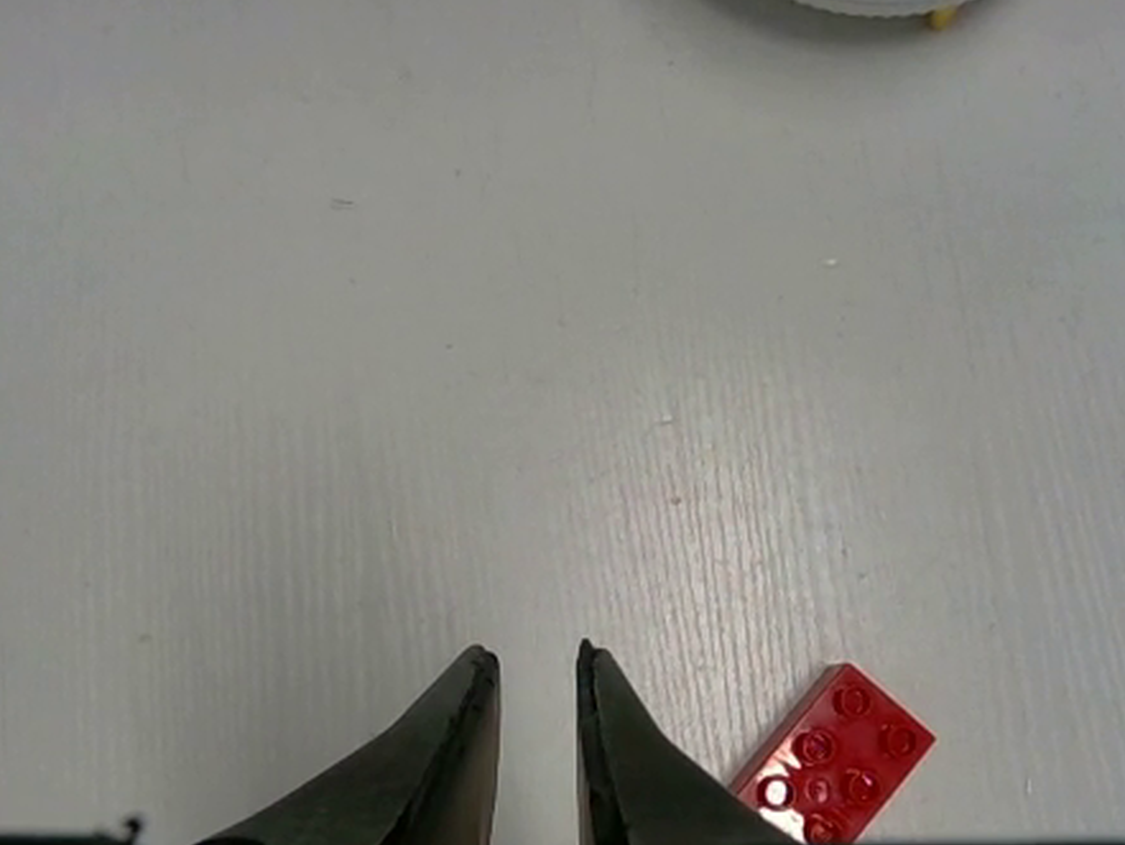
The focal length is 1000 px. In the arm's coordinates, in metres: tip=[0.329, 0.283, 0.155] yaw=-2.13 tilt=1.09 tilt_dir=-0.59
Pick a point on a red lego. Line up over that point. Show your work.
Red lego: at (830, 764)
Where the gripper would land: (536, 718)
Gap right in the picture ≈ 0.078 m
Gap up in the picture ≈ -0.013 m
Picture right, in the arm's axes = (cos(yaw), sin(yaw)) = (cos(-2.13), sin(-2.13)) = (-0.531, -0.848)
Picture up, in the arm's axes = (-sin(yaw), cos(yaw)) = (0.848, -0.531)
Move = gap right × picture right + gap up × picture up = 0.078 × (-0.531, -0.848) + (-0.013) × (0.848, -0.531) = (-0.052, -0.059) m
Target = tip + move = (0.329, 0.283) + (-0.052, -0.059) = (0.277, 0.224) m
Length of the move = √((-0.052)² + (-0.059)²) = 0.079 m
Lined up before the move (within 0.02 m)? 0.079 ≥ 0.02, so no
